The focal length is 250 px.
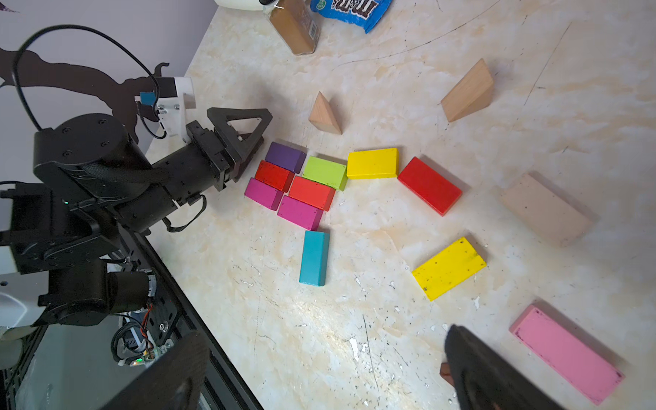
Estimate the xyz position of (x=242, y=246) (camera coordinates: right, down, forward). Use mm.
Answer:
(-134, 59, 387)

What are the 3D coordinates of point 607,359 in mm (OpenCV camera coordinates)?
(216, 111, 197)

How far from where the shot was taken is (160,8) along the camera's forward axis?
0.551m

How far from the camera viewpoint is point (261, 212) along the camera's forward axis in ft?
1.255

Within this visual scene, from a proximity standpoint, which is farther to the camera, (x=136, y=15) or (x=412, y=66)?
(x=136, y=15)

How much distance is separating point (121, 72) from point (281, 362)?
0.652m

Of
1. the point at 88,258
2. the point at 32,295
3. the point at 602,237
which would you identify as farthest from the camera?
the point at 32,295

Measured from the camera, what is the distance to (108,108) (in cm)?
55.3

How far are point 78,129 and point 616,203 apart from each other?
464mm

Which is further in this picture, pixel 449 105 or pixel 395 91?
pixel 395 91

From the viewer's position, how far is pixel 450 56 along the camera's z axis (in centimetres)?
29.9

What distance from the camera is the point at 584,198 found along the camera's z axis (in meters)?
0.221

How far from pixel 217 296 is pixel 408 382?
29.0 cm

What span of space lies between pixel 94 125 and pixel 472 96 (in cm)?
35.9

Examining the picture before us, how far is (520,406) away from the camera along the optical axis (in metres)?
0.064

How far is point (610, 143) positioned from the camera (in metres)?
0.220

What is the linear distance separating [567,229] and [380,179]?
0.571 ft

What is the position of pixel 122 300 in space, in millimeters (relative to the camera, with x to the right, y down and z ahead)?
(-331, 143, 399)

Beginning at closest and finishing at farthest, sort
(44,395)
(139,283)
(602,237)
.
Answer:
(602,237)
(139,283)
(44,395)

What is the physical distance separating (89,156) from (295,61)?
0.316 m

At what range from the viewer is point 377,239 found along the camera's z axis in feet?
0.967

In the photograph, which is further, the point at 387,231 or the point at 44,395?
the point at 44,395

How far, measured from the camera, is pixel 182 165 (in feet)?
0.970
